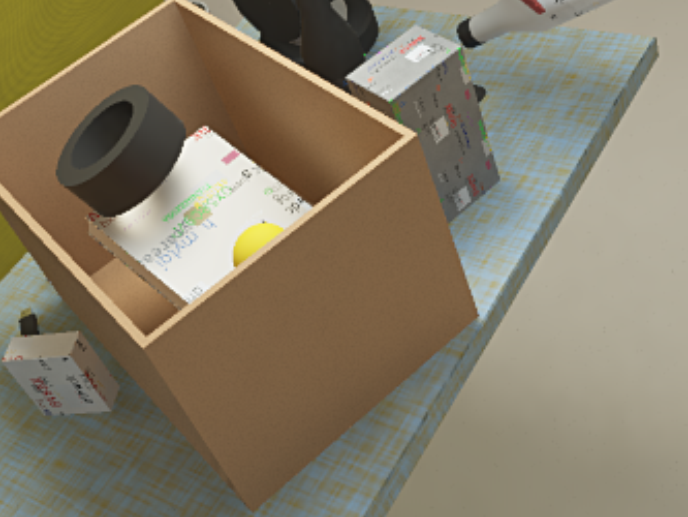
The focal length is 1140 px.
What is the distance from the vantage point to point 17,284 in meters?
1.243

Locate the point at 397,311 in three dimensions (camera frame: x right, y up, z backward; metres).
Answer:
(0.044, -0.043, -0.946)

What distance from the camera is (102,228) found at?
101.8 cm

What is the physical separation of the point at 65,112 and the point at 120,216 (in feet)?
0.475

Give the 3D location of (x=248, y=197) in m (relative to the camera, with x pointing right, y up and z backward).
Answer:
(-0.088, 0.057, -1.057)

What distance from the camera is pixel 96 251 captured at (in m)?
1.198

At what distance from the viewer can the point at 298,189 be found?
119.0cm

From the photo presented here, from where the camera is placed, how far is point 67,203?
115.0 centimetres

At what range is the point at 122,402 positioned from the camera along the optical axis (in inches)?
42.44

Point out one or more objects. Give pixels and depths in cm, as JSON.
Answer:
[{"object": "box", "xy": [434, 110], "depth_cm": 102.4}]

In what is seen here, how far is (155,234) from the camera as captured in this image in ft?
3.350

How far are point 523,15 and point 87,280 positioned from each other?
0.481m

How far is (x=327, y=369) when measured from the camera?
3.035 feet
